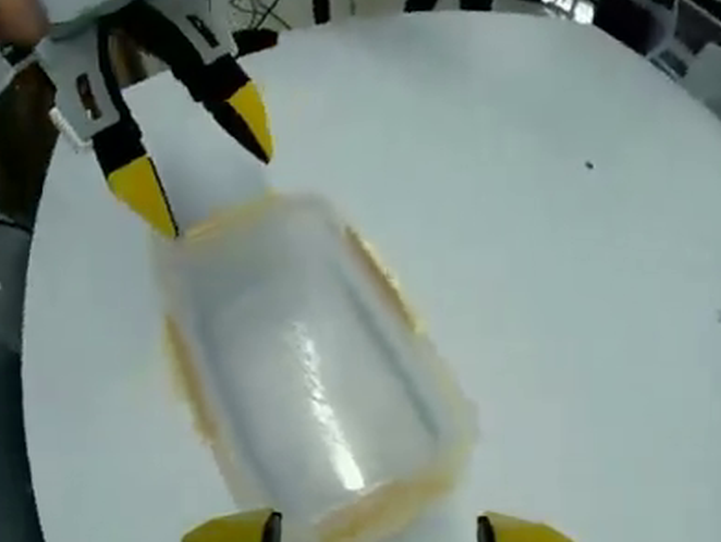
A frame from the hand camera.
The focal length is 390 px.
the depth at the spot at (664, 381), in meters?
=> 0.222 meters
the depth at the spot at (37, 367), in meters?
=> 0.242 meters
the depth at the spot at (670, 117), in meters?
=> 0.475 meters
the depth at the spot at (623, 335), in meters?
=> 0.245 meters
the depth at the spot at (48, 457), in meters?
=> 0.199 meters
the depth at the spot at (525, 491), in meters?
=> 0.188 meters
